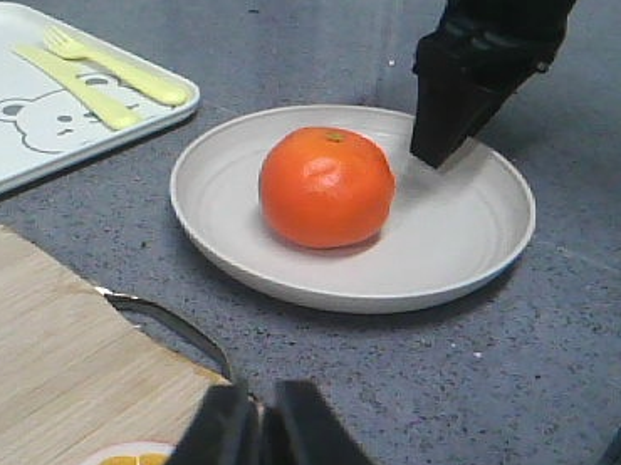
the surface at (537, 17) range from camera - 44 centimetres
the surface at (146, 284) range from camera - 42 centimetres
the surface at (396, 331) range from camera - 40 centimetres
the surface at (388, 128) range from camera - 53 centimetres
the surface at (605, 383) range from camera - 38 centimetres
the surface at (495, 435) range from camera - 35 centimetres
